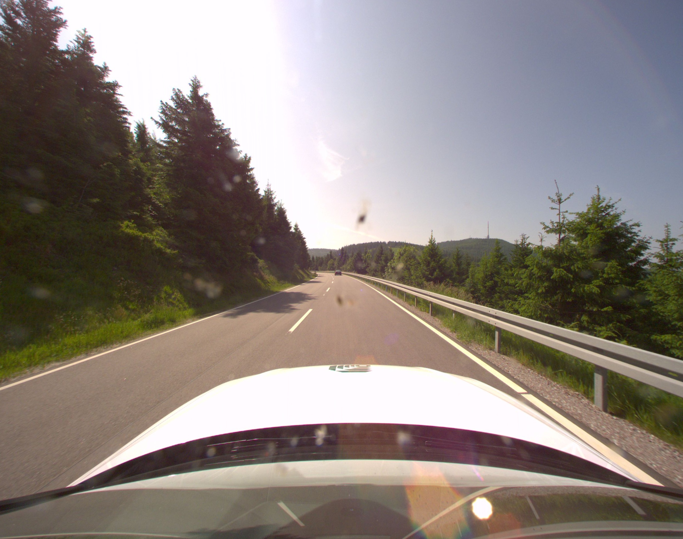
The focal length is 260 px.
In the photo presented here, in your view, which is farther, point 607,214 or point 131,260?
point 607,214

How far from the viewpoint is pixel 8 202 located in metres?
8.65

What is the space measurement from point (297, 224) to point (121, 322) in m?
65.2

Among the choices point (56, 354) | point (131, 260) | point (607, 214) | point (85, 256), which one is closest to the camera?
point (56, 354)

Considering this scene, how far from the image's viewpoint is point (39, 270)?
7883 mm

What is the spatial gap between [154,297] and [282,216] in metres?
30.1

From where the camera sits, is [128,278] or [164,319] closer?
[164,319]

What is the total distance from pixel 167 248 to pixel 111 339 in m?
9.93

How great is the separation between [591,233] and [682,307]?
24.3 feet

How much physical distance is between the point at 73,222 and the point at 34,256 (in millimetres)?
2597

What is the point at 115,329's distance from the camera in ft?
21.6

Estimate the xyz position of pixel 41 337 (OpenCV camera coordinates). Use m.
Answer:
(-7.40, 1.68, 6.21)

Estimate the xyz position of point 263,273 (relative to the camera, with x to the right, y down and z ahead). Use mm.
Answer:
(-9159, 622, 28424)

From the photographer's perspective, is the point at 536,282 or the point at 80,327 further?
the point at 536,282

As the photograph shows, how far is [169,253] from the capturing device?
1341cm

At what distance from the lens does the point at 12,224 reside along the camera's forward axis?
791cm

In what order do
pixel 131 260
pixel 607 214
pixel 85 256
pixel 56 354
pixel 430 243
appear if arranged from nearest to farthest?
pixel 56 354
pixel 85 256
pixel 131 260
pixel 607 214
pixel 430 243

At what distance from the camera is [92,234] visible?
33.0 ft

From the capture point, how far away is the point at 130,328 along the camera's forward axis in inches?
274

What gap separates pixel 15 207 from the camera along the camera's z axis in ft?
28.0

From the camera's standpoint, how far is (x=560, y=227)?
33.5 ft

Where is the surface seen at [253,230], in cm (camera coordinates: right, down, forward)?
(-815, -327, 2251)

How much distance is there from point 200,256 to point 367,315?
15.1m
